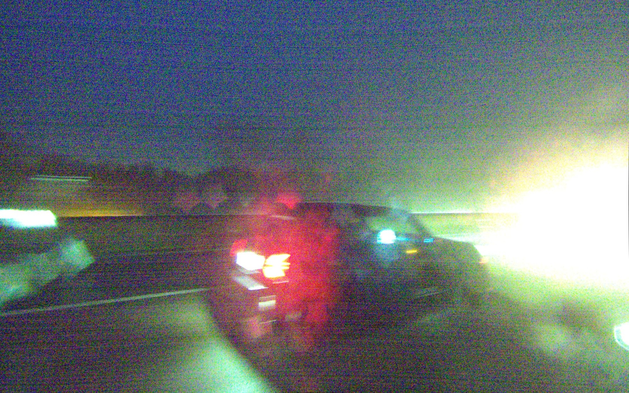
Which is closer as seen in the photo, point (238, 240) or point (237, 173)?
point (238, 240)

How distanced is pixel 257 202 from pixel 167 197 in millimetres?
875

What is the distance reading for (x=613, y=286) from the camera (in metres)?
5.80

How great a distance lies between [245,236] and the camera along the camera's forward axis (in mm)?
3424

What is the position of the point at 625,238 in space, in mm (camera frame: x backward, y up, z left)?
(-12833, -1534, -12282)

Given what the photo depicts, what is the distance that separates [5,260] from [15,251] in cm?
30

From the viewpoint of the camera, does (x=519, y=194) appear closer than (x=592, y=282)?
No

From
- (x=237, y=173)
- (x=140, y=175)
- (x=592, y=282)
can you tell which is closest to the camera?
(x=592, y=282)

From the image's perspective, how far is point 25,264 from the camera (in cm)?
726

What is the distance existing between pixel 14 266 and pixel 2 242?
639 mm

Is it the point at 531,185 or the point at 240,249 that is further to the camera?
the point at 531,185

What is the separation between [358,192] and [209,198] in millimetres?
47013

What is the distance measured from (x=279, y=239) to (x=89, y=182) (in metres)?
20.0

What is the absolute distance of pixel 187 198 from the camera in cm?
329

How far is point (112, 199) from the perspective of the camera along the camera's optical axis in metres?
19.6

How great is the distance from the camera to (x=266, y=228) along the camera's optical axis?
4.01 m

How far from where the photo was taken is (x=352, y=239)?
4274mm

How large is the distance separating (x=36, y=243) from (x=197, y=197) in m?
7.22

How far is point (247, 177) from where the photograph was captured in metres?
40.8

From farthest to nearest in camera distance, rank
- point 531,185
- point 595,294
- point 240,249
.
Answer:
point 531,185
point 595,294
point 240,249

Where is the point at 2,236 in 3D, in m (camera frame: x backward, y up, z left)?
(-7.55, -0.85, 7.36)

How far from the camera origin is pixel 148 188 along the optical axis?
20606 millimetres

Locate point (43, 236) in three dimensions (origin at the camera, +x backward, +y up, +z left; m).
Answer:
(-7.92, -0.90, 6.72)
